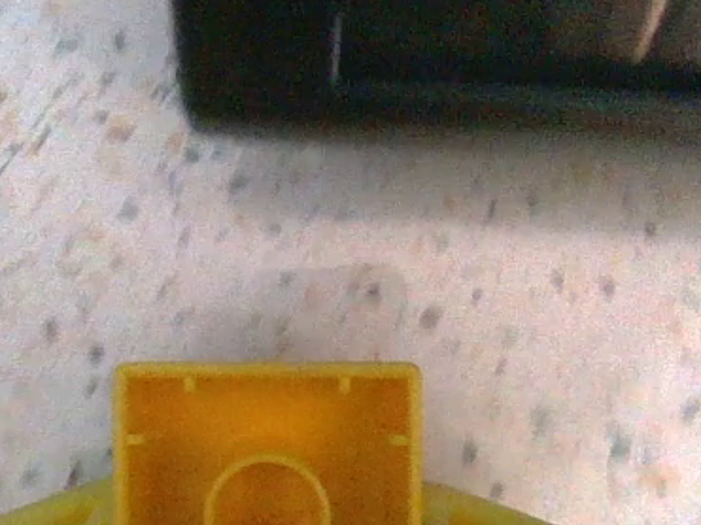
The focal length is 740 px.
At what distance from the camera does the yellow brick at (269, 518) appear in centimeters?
7.7
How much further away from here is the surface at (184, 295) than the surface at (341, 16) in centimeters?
3.4
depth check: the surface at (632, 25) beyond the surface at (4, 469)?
nope
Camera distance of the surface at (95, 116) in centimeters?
10.1
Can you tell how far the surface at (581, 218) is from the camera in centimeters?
10.5
